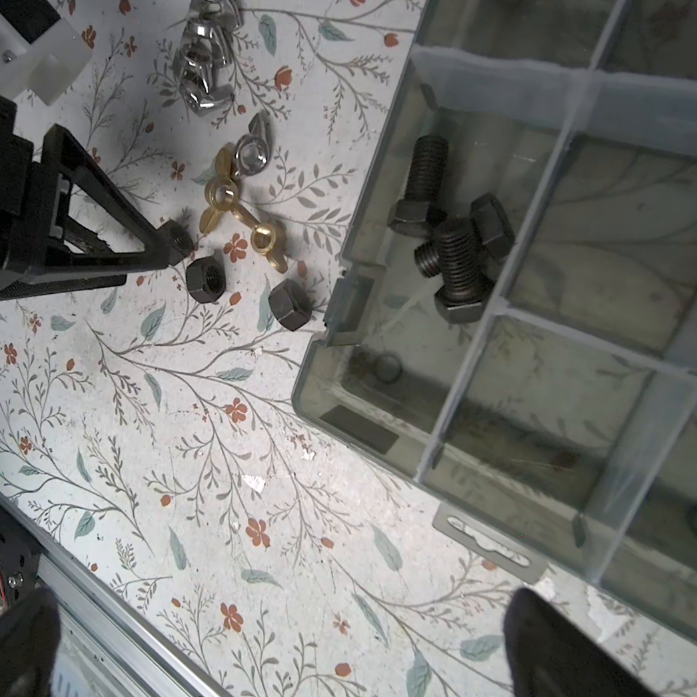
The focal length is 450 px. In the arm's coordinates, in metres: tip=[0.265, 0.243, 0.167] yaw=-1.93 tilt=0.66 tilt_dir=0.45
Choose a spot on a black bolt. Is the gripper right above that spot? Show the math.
Black bolt: pixel (428, 164)
Going straight down, the gripper lands at: (403, 477)
Gap right in the picture ~ 0.003 m
Gap up in the picture ~ 0.128 m
Picture right, in the arm's axes = (cos(yaw), sin(yaw)) = (cos(-1.93), sin(-1.93)) = (-0.352, -0.936)
Picture up, in the arm's axes = (-sin(yaw), cos(yaw)) = (0.936, -0.352)
Move = gap right * picture right + gap up * picture up = 0.003 * (-0.352, -0.936) + 0.128 * (0.936, -0.352) = (0.119, -0.048) m
Target = tip + move = (0.265, 0.243) + (0.119, -0.048) = (0.384, 0.195) m
Distance to move = sqrt(0.119**2 + (-0.048)**2) = 0.128 m
Lined up (within 0.02 m)? 0.128 >= 0.02, so no
